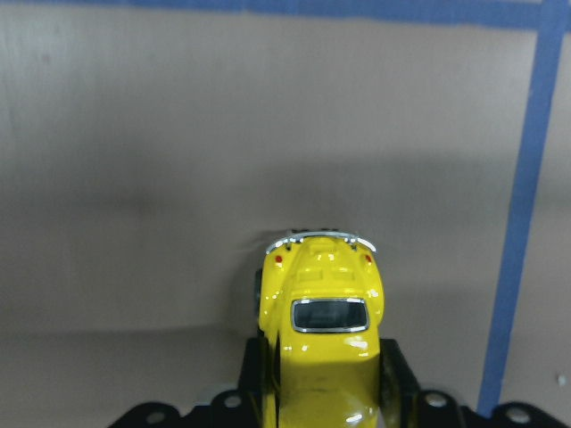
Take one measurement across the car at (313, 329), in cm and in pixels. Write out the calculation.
Real size ≈ 4.3 cm
Edges: (259, 329), (377, 329)
Apparent size = 377 - 259 = 118 px
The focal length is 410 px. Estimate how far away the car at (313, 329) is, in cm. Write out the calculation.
Distance from the camera = focal length · real size / apparent size = 410 · 4.3 / 118 = 14.9 cm
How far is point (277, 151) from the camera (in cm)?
16.1
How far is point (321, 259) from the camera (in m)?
0.153
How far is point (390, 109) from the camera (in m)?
0.160
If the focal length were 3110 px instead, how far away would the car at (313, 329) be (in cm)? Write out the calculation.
Distance from the camera = focal length · real size / apparent size = 3110 · 4.3 / 118 = 113.3 cm
